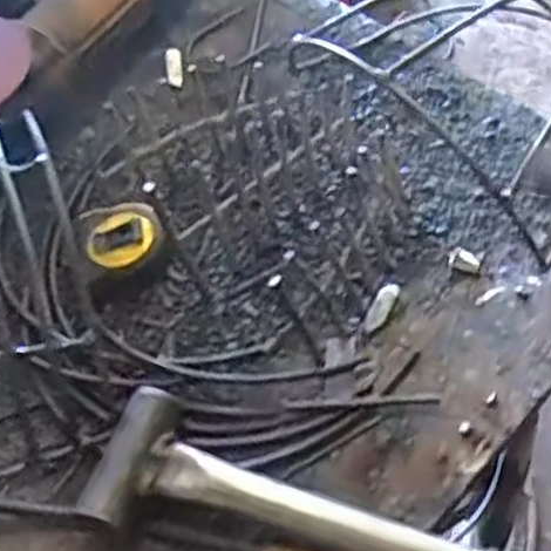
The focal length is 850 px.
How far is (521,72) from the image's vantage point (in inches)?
72.21

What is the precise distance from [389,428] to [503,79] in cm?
156.1

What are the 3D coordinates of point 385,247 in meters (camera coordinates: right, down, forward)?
(0.070, -0.018, 0.537)

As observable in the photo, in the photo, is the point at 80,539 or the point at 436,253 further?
the point at 436,253

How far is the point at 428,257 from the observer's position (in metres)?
0.54

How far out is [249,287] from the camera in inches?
21.44

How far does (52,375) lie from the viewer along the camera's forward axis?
52.1cm

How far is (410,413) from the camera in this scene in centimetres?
48.2

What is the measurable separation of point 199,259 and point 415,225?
0.14m

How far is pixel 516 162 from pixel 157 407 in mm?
282

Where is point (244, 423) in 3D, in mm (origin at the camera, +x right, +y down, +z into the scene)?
(-16, 82, 496)

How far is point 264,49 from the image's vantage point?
0.66 metres

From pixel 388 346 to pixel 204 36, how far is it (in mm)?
316

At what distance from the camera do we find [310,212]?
22.38 inches

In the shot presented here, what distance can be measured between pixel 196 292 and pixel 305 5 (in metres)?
0.28

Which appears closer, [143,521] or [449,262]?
[143,521]

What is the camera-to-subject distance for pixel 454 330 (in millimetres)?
505

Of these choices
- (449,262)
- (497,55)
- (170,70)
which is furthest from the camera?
(497,55)

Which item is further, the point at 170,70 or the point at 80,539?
the point at 170,70

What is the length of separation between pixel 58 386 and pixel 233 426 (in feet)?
0.35

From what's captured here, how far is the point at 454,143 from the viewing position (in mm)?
583

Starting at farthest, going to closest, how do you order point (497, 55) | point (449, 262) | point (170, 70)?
point (497, 55), point (170, 70), point (449, 262)

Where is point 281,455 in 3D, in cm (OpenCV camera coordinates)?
(0.5, 9.7, 48.6)
